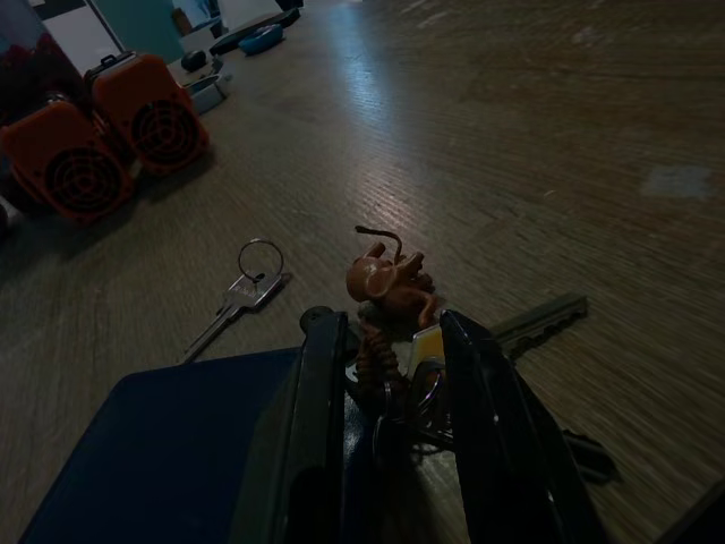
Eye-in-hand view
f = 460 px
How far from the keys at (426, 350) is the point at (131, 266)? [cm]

It's about 23.1 centimeters.

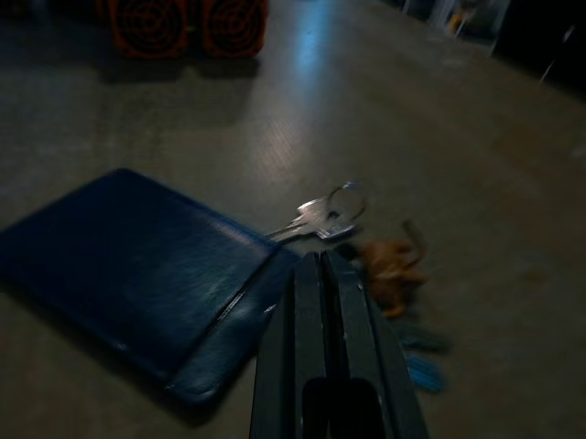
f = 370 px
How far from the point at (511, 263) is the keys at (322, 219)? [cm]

It's about 10.4 centimeters.

